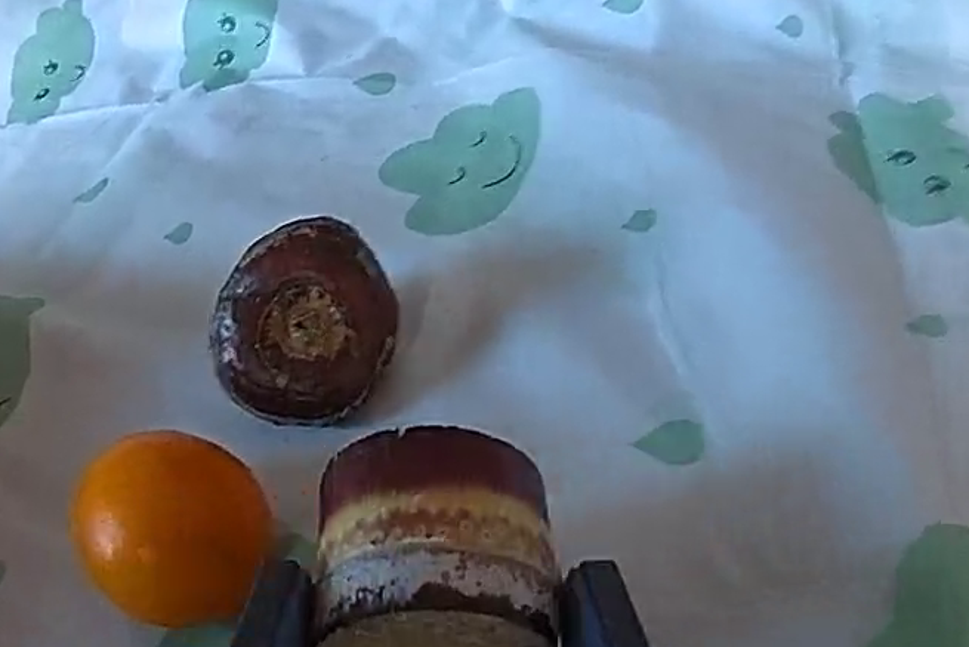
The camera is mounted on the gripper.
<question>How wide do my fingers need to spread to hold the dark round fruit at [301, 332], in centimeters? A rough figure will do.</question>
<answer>4 centimeters</answer>
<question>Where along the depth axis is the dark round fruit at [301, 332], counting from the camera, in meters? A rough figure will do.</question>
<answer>0.18 meters</answer>
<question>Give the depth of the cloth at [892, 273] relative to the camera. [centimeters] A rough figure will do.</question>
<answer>18 centimeters</answer>
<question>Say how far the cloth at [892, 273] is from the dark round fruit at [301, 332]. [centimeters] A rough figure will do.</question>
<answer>13 centimeters</answer>
